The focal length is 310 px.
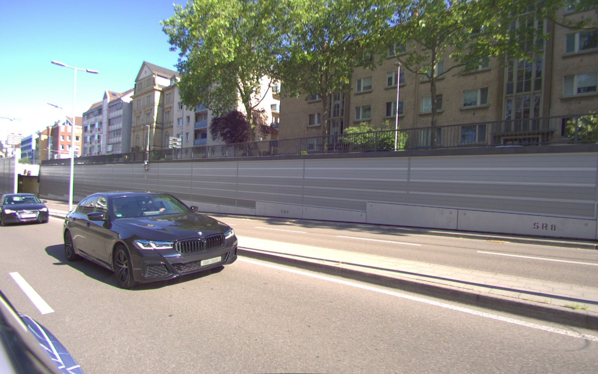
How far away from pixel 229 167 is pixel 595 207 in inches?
742

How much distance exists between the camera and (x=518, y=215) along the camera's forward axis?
10936 millimetres

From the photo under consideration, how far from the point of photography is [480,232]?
38.7ft

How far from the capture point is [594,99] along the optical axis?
65.0ft

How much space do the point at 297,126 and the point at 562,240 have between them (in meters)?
29.3

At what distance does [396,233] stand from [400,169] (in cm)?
287

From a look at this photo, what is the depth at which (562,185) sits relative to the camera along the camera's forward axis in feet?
33.5

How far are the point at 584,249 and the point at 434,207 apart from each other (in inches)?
185

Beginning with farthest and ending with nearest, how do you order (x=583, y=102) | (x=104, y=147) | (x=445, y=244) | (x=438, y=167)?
(x=104, y=147) → (x=583, y=102) → (x=438, y=167) → (x=445, y=244)

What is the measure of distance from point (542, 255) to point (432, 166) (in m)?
5.67

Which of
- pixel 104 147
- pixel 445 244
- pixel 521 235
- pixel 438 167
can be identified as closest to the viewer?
pixel 445 244

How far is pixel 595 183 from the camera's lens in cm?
971

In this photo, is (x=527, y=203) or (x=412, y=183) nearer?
(x=527, y=203)

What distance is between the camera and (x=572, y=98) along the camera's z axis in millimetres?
20515

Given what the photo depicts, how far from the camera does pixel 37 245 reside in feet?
28.7

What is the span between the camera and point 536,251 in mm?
8396

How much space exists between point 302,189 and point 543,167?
10.7 m

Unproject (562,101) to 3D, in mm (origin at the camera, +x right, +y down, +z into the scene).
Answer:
(17983, -5505, 20846)

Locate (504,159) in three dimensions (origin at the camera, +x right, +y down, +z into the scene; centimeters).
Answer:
(762, -94, 1128)

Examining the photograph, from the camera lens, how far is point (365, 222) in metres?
14.9

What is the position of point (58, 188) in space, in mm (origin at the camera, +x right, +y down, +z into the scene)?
(-41907, 449, 55132)

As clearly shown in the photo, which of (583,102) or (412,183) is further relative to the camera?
(583,102)
